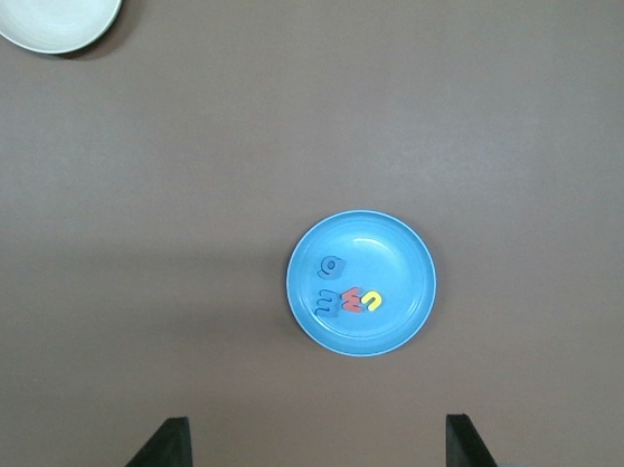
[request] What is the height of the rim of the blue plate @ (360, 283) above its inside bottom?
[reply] 1.6 cm
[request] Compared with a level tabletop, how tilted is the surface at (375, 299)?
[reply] 2 deg
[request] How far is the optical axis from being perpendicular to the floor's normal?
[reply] 82 deg
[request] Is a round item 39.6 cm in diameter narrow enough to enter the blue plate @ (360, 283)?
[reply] no
